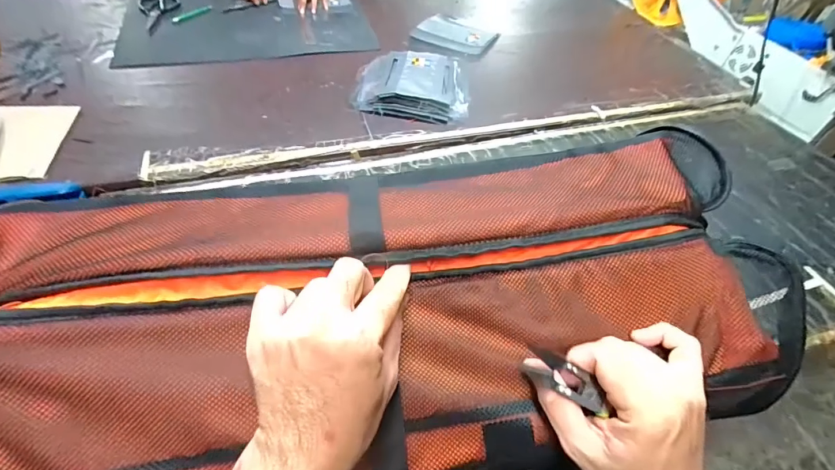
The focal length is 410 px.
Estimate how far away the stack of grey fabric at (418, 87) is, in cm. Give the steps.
Opposite edges: (358, 80), (469, 98)
True span: about 28.0 cm
Span in the image = sqrt((469 - 358)^2 + (98 - 80)^2) = 112 px
Distance = focal length * true span / span in the image = 410 * 28.0 / 112 = 102.5 cm
